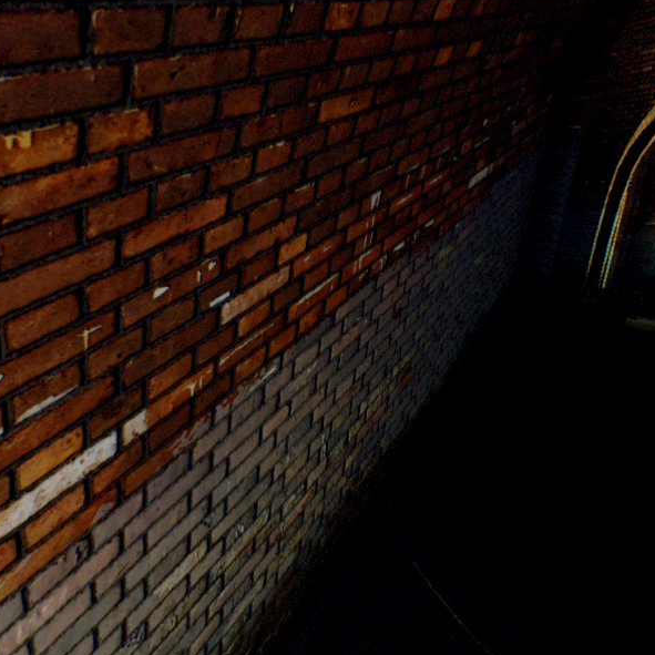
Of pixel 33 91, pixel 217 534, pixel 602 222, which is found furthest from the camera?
pixel 602 222

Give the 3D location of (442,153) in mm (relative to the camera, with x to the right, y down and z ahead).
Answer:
(660, -998, 2024)

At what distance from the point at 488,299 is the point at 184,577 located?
3053 mm

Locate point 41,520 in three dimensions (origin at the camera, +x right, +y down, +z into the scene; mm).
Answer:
(-764, 514, 946)

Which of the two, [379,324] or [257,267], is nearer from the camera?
[257,267]

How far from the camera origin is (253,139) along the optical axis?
106cm

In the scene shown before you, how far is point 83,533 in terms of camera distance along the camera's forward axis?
41.0 inches

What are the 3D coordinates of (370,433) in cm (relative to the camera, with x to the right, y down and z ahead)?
(27, 66, 220)

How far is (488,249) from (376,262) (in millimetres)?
1664

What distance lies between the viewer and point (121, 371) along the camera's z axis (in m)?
1.00

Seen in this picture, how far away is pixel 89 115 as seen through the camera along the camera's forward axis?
73cm

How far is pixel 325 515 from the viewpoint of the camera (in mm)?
2022

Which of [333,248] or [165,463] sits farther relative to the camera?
[333,248]

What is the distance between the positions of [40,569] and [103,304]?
76cm

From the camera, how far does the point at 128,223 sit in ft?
2.89

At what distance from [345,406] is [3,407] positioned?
142 cm

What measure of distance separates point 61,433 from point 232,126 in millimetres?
949

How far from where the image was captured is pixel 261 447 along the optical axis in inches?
59.7

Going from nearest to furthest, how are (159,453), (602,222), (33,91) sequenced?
(33,91) < (159,453) < (602,222)

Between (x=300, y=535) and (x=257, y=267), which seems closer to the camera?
(x=257, y=267)

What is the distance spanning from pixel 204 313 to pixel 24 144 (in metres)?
0.59

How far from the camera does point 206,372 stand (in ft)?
3.99

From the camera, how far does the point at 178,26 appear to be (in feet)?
2.52
